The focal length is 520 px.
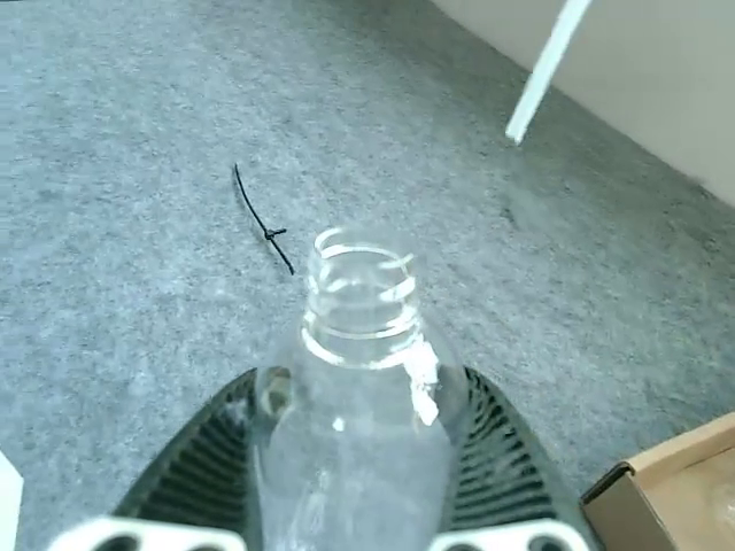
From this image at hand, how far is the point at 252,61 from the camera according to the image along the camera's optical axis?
0.457 meters

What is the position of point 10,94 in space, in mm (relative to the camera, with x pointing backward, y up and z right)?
(-367, 129, -263)

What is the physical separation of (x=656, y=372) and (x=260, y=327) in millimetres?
214

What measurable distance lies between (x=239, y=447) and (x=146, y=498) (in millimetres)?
21

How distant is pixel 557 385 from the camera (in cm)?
26.7

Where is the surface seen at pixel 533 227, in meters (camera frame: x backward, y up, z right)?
(-0.355, 0.033, 0.105)

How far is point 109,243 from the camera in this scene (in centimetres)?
28.6

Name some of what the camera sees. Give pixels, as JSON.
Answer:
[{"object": "clear open-necked bottle", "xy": [358, 390]}, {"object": "black cable tie", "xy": [261, 224]}]

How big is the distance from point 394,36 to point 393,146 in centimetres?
20.6

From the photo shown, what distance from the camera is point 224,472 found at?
0.090 metres

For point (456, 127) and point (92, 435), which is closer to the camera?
point (92, 435)

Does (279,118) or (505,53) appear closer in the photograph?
(279,118)

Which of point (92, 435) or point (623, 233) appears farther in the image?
point (623, 233)

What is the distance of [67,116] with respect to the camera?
35.9 centimetres

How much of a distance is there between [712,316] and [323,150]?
280 millimetres

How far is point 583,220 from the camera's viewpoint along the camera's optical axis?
36.9cm

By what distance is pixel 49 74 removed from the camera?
393mm

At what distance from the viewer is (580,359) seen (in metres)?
0.282
